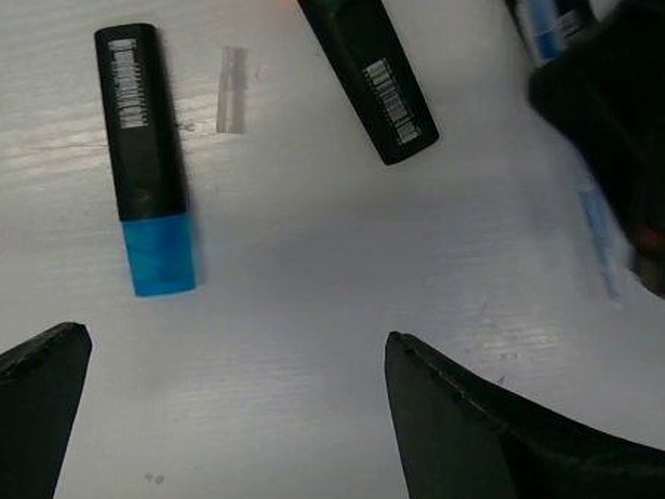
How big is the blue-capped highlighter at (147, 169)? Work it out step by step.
Actual size ~ 10.4 cm
Edges: (126, 25), (166, 293)
Apparent size = sqrt((166 - 126)**2 + (293 - 25)**2) = 271 px
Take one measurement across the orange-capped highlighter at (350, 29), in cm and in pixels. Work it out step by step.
Actual size ~ 2.6 cm
Edges: (321, 43), (386, 13)
Apparent size = sqrt((386 - 321)**2 + (43 - 13)**2) = 72 px
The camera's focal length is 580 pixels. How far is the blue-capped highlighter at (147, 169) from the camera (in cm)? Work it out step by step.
Depth = focal length * actual size / apparent size = 580 * 10.4 / 271 = 22.3 cm
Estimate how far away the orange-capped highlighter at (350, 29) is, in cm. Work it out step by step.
Depth = focal length * actual size / apparent size = 580 * 2.6 / 72 = 20.9 cm
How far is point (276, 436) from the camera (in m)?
0.267
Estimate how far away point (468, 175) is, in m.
0.238
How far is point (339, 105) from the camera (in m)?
0.233
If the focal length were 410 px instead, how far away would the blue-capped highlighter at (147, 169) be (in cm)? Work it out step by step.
Depth = focal length * actual size / apparent size = 410 * 10.4 / 271 = 15.7 cm
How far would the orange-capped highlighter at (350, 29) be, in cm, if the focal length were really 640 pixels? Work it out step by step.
Depth = focal length * actual size / apparent size = 640 * 2.6 / 72 = 23.1 cm
